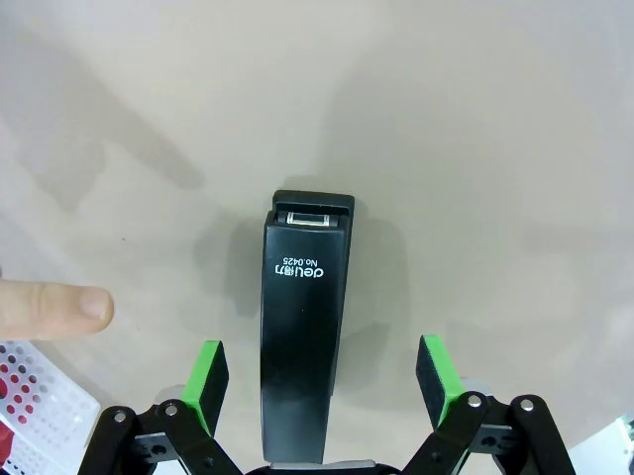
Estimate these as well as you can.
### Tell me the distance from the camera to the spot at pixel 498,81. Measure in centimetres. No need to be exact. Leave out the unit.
12

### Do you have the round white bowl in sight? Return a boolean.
false

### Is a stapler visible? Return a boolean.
true

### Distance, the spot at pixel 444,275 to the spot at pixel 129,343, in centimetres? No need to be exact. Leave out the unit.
19

